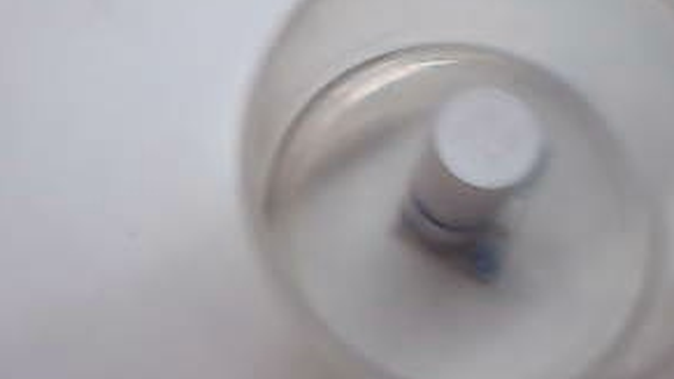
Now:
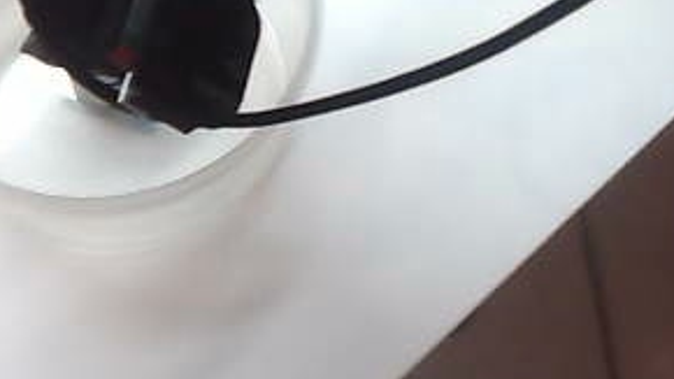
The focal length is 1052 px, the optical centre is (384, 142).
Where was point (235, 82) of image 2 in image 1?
moved
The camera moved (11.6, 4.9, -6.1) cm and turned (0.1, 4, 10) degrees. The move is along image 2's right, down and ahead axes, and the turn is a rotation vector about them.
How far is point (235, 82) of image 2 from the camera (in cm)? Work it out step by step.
Same point in image 1: it moved, so can't triangulate
Depth by eye: about 28.5 cm
